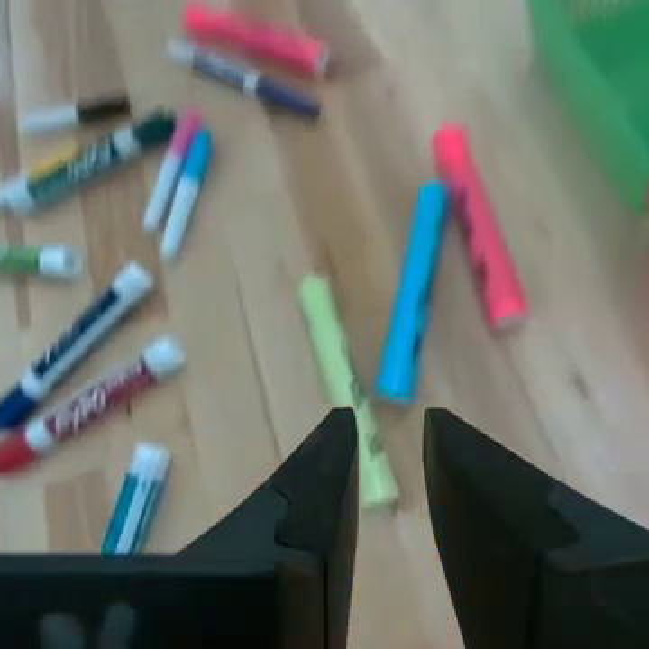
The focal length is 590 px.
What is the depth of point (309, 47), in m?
0.37
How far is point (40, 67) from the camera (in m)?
0.45
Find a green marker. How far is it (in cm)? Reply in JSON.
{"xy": [377, 493], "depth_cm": 25.8}
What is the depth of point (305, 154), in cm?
35.7
